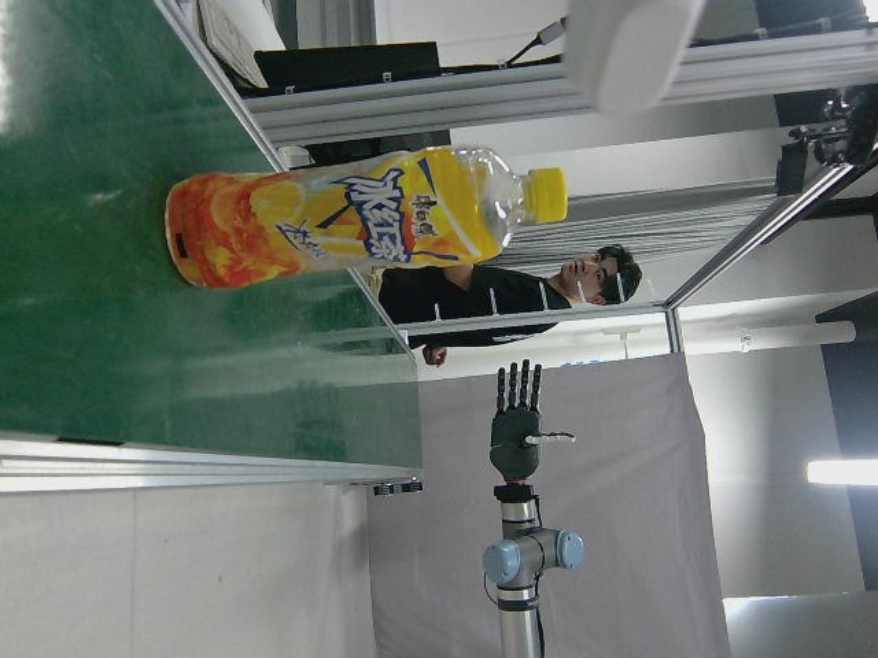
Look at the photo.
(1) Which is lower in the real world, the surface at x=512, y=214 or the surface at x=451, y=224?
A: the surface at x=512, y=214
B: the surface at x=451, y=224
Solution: B
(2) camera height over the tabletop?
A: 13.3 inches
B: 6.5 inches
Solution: B
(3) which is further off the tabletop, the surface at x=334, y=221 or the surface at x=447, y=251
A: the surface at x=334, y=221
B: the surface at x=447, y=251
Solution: B
